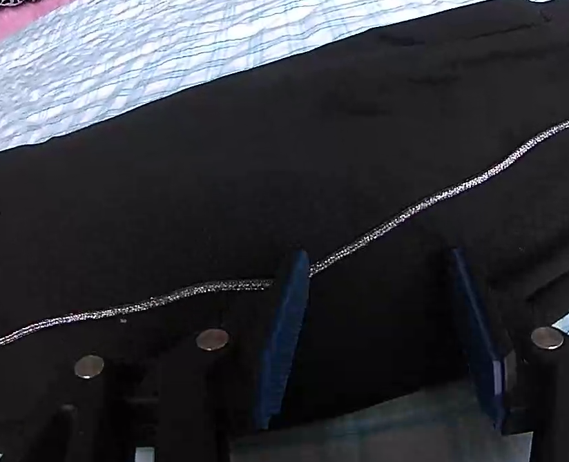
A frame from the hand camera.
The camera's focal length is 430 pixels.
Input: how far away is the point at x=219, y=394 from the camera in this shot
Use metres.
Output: Around 0.074 m.
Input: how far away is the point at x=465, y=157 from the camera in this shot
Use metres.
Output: Around 0.123 m.
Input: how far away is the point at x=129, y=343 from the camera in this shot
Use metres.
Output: Around 0.120 m.
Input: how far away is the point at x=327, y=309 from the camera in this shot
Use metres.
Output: Around 0.114 m.
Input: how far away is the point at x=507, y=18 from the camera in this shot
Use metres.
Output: Around 0.144 m.
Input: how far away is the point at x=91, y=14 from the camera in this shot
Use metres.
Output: Around 0.571 m.
